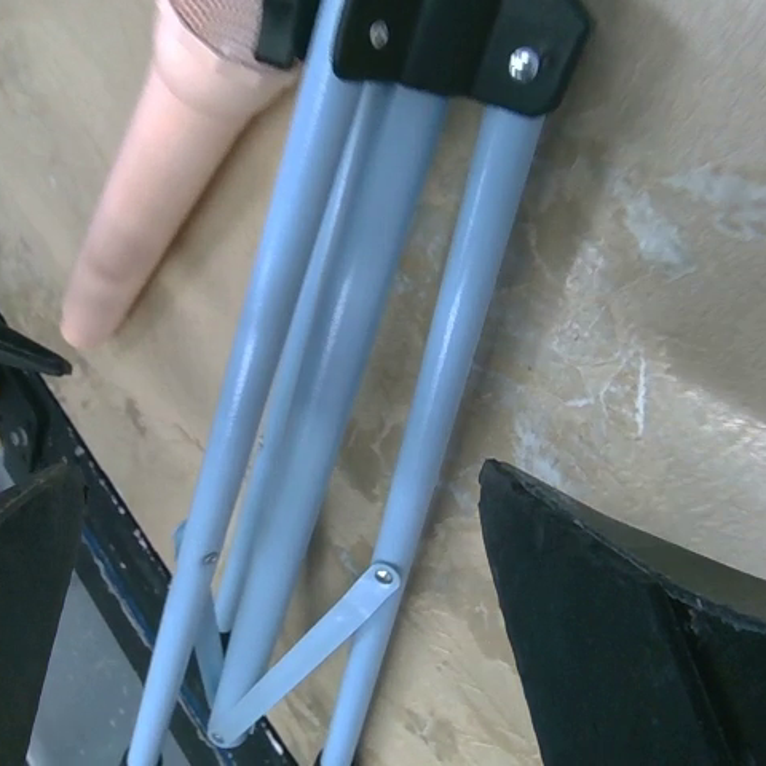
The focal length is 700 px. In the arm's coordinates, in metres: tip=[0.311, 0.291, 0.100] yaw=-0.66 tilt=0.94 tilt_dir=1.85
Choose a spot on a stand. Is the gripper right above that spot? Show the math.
Stand: pixel (398, 55)
Where the gripper would land: (501, 417)
Gap right in the image ≈ -0.003 m
Gap up in the image ≈ 0.094 m
Image right, in the arm's axes = (cos(yaw), sin(yaw)) = (cos(-0.66), sin(-0.66)) = (0.790, -0.613)
Image up, in the arm's axes = (-sin(yaw), cos(yaw)) = (0.613, 0.790)
Move = gap right · image right + gap up · image up = -0.003 · (0.790, -0.613) + 0.094 · (0.613, 0.790) = (0.055, 0.076) m
New position = tip + move = (0.311, 0.291) + (0.055, 0.076) = (0.366, 0.367) m
Distance to move = √(0.055² + 0.076²) = 0.094 m
Lined up (within 0.02 m)? 0.094 ≥ 0.02, so no
